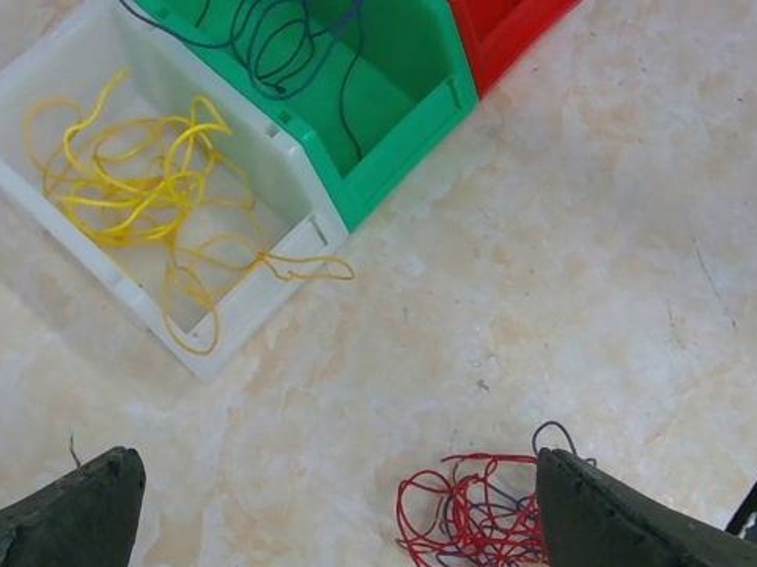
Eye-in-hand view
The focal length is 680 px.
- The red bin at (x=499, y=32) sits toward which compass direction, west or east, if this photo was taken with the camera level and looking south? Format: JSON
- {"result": "west"}
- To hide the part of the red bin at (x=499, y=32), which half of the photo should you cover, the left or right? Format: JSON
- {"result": "right"}
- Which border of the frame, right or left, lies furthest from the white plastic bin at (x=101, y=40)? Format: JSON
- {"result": "right"}
